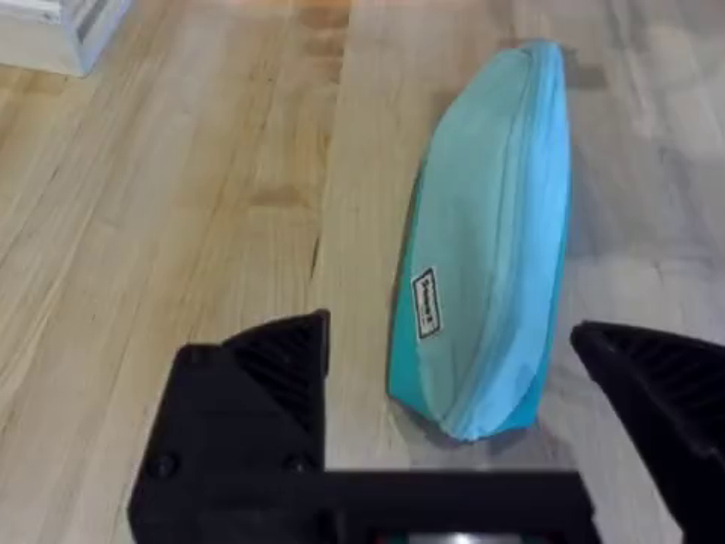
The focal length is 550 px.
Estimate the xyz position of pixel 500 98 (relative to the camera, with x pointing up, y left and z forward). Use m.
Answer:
(0.093, -0.074, 0.302)

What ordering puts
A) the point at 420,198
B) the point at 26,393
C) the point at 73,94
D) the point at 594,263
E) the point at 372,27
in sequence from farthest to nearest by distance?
the point at 372,27 → the point at 73,94 → the point at 594,263 → the point at 420,198 → the point at 26,393

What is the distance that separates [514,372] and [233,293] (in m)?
0.156

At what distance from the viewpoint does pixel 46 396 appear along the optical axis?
0.882 feet

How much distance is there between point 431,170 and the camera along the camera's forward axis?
0.321 metres

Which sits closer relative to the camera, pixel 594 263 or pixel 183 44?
pixel 594 263

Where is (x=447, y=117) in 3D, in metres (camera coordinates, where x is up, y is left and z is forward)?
(0.095, -0.052, 0.342)

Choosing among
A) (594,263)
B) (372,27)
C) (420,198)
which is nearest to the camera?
(420,198)

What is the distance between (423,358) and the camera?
26.7 centimetres

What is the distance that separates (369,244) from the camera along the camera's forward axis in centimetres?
33.7

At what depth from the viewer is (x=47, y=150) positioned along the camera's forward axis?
349 millimetres

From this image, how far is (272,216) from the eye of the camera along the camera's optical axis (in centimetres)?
33.9

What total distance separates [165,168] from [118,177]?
3.0 centimetres

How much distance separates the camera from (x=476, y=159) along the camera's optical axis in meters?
0.277

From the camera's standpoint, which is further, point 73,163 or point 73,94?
point 73,94

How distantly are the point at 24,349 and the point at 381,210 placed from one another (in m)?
0.217

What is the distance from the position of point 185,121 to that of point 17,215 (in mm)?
122

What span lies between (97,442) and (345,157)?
22.6 cm

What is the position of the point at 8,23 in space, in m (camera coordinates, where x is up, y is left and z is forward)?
(0.164, 0.234, 0.353)

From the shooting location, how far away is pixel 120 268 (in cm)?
31.0

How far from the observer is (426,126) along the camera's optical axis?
1.292ft

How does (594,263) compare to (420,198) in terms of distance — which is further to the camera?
(594,263)

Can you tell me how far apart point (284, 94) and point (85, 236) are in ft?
0.562
